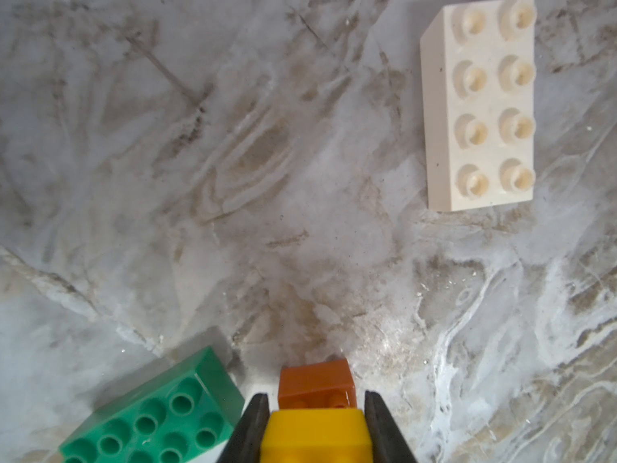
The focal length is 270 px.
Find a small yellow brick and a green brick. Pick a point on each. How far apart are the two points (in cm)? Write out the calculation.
Small yellow brick: pixel (315, 446), depth ~ 7.2 cm
Green brick: pixel (178, 416), depth ~ 10.8 cm
Gap across the image ~ 5.6 cm
Depth gap = 10.8 - 7.2 = 3.6 cm
Distance = sqrt(gap across the image**2 + depth gap**2) = sqrt(5.6**2 + 3.6**2) = 6.7 cm
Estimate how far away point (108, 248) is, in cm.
11.5
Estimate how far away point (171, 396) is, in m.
0.10
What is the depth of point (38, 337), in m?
0.12
